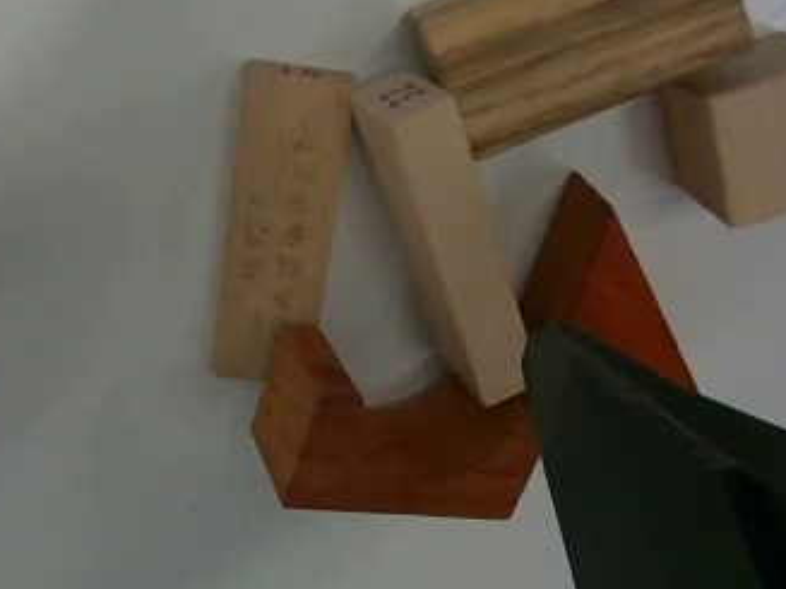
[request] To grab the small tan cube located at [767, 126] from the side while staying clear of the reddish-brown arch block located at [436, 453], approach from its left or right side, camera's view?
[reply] right
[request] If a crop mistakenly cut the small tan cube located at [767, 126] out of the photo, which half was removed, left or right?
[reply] right
